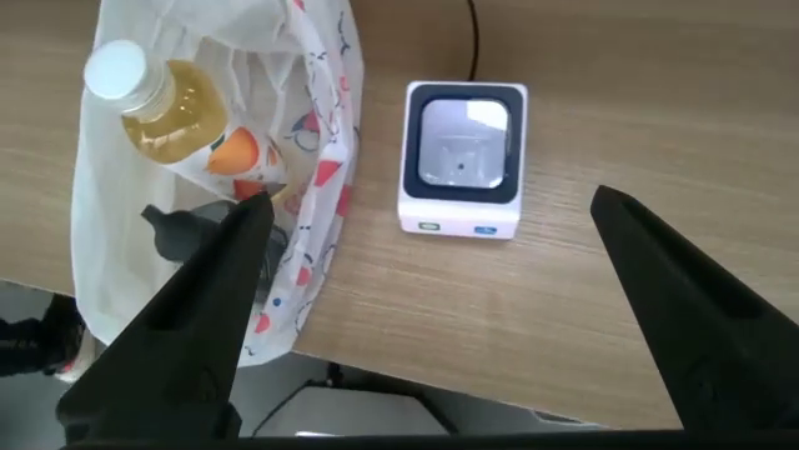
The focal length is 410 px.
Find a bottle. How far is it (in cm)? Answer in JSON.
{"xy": [156, 91], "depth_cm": 23.0}
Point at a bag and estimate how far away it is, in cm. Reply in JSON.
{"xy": [276, 48], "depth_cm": 39.4}
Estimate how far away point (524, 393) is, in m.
0.300
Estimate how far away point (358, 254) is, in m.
0.345
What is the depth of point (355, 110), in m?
0.361
